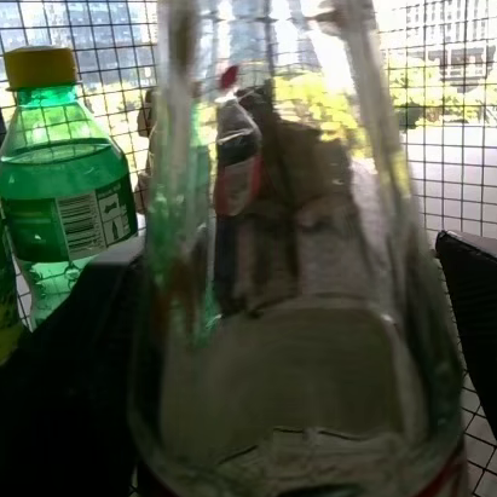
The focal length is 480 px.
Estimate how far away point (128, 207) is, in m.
0.23
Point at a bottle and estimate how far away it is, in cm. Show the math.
Pixel: (61, 177)
Edges: (0, 194), (126, 160)
Size in the image = sqrt((126 - 0)^2 + (194 - 160)^2) = 131 px
True size: about 5.5 cm
Distance = focal length * true size / size in the image = 480 * 5.5 / 131 = 20.2 cm
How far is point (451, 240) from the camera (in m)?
0.09
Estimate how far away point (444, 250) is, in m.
0.09
